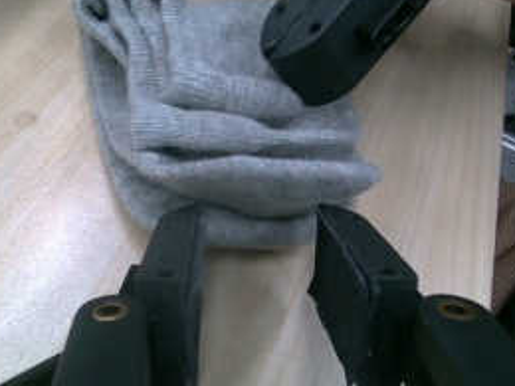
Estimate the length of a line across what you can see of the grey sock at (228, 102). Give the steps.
Real span ≈ 6.6 cm
Edge pixels: (211, 3), (254, 247)
Span in the image = √((254 − 211)² + (247 − 3)²) = 248 px
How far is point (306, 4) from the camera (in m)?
0.090
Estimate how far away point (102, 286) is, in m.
0.108
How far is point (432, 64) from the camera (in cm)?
18.4
